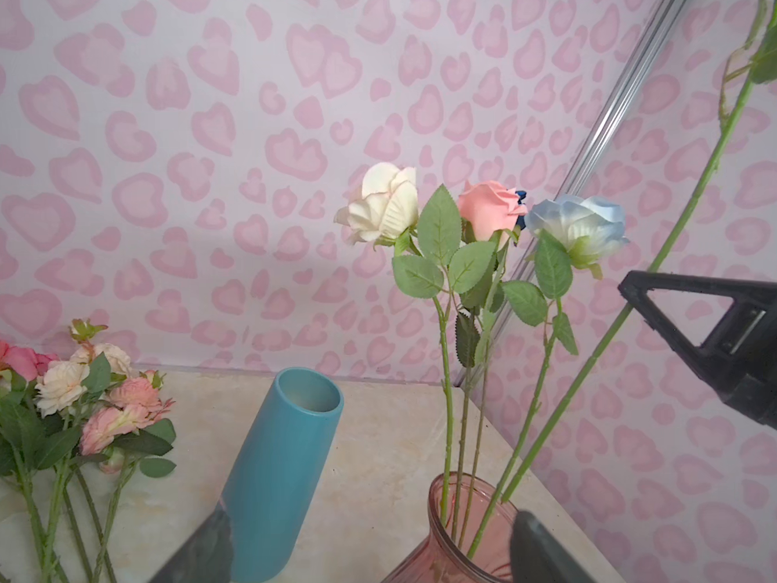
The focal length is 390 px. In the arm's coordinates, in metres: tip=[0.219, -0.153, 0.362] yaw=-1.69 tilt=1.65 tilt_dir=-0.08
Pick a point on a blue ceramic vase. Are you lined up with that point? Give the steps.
Blue ceramic vase: pixel (284, 469)
Where the gripper would land if lowered straight down: below the picture
Gap right in the picture ≈ 0.001 m
Gap up in the picture ≈ 0.220 m
Picture right, in the arm's axes = (cos(yaw), sin(yaw)) = (cos(-1.69), sin(-1.69)) = (-0.119, -0.993)
Picture up, in the arm's axes = (-sin(yaw), cos(yaw)) = (0.993, -0.119)
Move = gap right × picture right + gap up × picture up = 0.001 × (-0.119, -0.993) + 0.220 × (0.993, -0.119) = (0.218, -0.027) m
Goal = tip + move = (0.219, -0.153) + (0.218, -0.027) = (0.437, -0.180) m
Length of the move = √(0.218² + (-0.027)²) = 0.220 m
Lined up (within 0.02 m)? 0.220 ≥ 0.02, so no
